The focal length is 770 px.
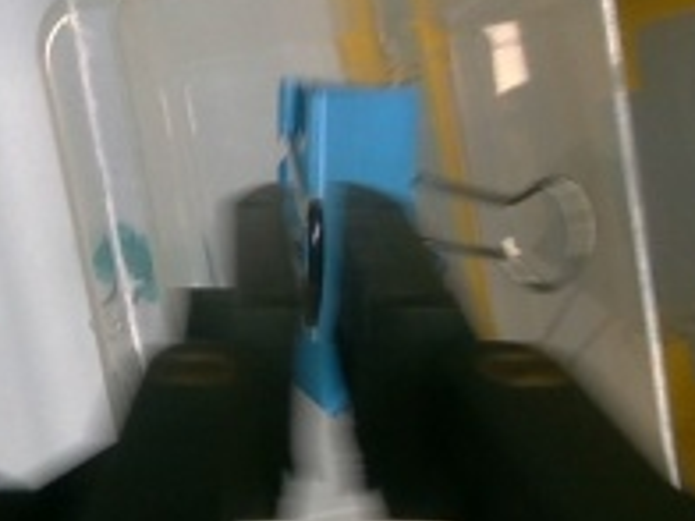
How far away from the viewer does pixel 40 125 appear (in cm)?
37.0

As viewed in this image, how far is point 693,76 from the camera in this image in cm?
20.6

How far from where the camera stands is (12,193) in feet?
1.216

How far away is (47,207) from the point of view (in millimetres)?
375

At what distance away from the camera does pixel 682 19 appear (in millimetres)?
199

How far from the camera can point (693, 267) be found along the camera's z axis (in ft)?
0.699

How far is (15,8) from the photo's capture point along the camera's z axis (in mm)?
361
